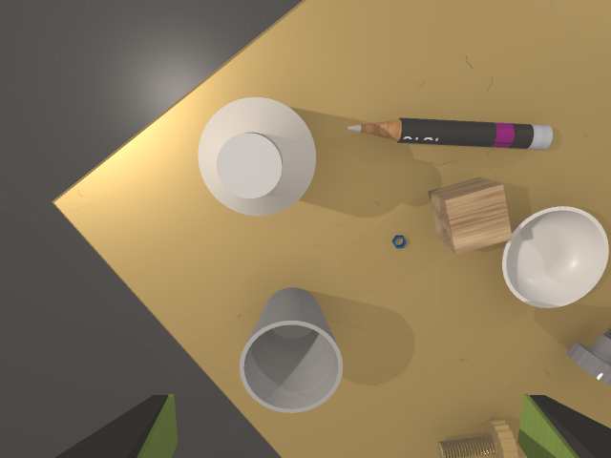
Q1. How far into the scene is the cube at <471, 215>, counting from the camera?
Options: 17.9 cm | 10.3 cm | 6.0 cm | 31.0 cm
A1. 31.0 cm

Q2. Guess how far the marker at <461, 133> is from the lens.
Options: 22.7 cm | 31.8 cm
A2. 31.8 cm

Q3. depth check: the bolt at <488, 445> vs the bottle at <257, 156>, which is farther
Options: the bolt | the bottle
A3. the bolt

